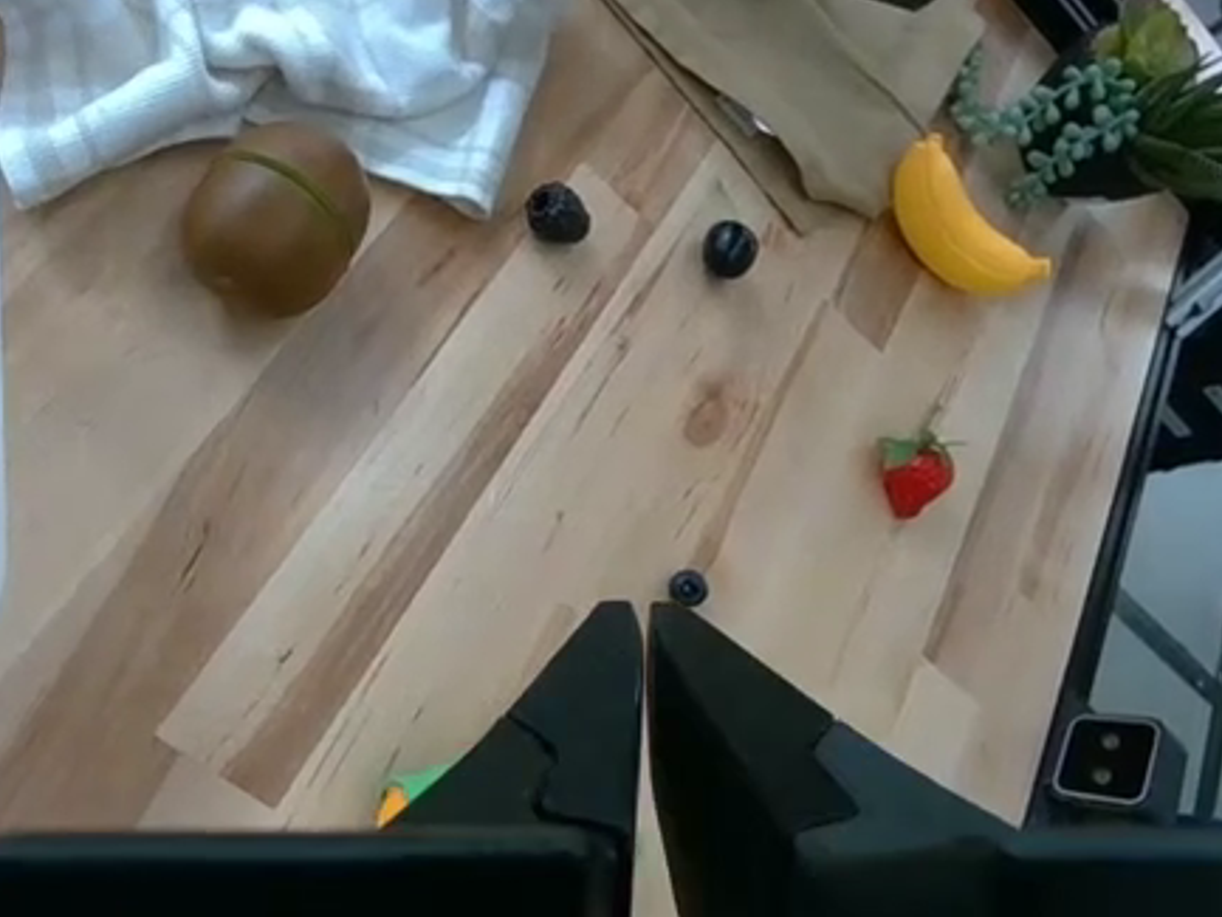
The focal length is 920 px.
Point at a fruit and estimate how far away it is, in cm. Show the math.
Pixel: (958, 244)
Endpoints: (899, 164), (1011, 291)
Size in pixels = sqrt((1011 - 899)^2 + (291 - 164)^2) = 169 px
True size ≈ 9.1 cm
Distance from the camera = focal length * true size / size in pixels = 920 * 9.1 / 169 = 49.5 cm
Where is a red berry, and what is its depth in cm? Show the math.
Pixel: (915, 458)
Endpoints: (912, 437), (923, 507)
Size in pixels = sqrt((923 - 912)^2 + (507 - 437)^2) = 71 px
True size ≈ 3.4 cm
Distance from the camera = focal length * true size / size in pixels = 920 * 3.4 / 71 = 44.1 cm
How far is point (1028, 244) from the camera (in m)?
0.552
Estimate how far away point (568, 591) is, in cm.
35.7
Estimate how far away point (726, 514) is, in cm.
40.1
